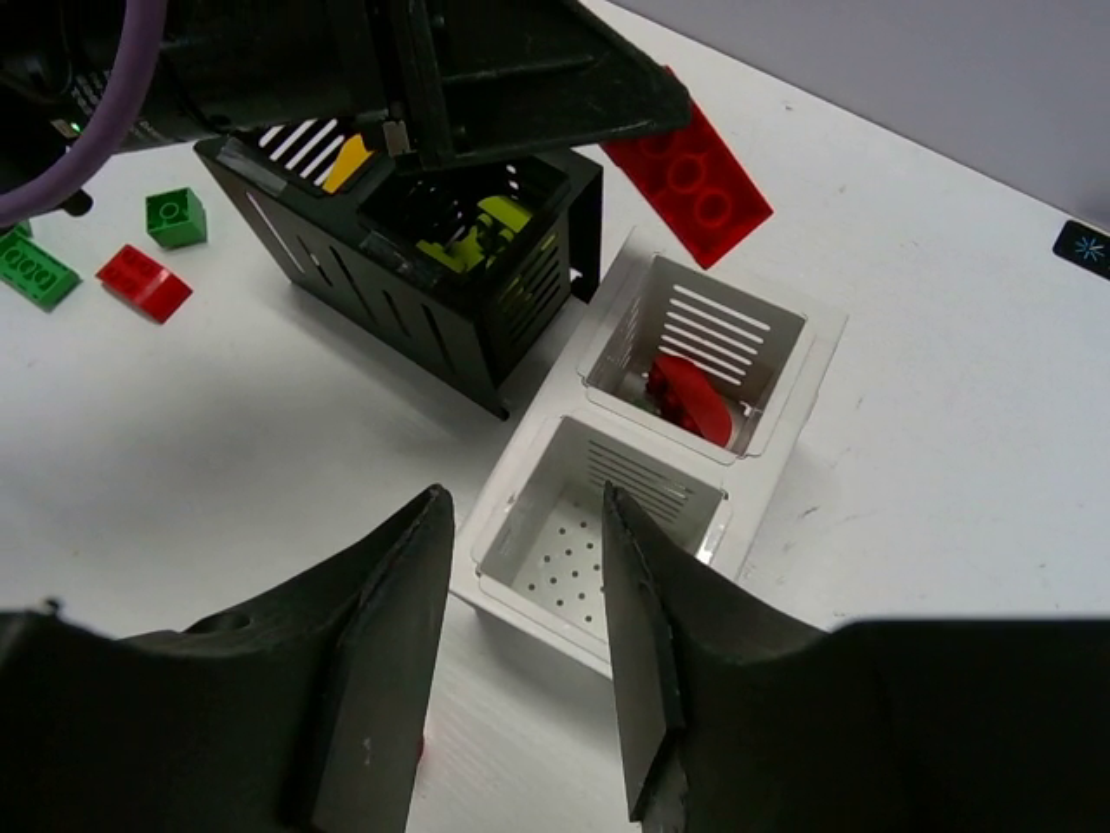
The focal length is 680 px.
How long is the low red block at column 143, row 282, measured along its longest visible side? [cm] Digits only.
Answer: 5.5
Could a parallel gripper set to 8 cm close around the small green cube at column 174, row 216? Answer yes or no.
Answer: Yes.
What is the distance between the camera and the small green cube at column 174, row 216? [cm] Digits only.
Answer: 47.2
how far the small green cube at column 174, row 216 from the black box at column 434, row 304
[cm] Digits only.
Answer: 27.3
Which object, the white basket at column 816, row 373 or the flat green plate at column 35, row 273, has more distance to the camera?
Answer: flat green plate
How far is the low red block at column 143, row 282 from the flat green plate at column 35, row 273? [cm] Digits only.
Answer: 8.6
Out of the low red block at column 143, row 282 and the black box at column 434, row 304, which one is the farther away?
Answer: low red block
